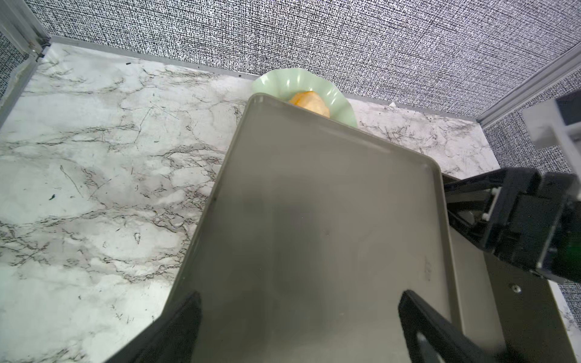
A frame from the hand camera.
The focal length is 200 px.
### Along the tool's pointing axis, how far past the tip is the green plate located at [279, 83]? [cm] Format: JSON
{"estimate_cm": 40.2}

### Is my end effector aligned on the green plate inside 5cm? Format: JSON
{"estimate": false}

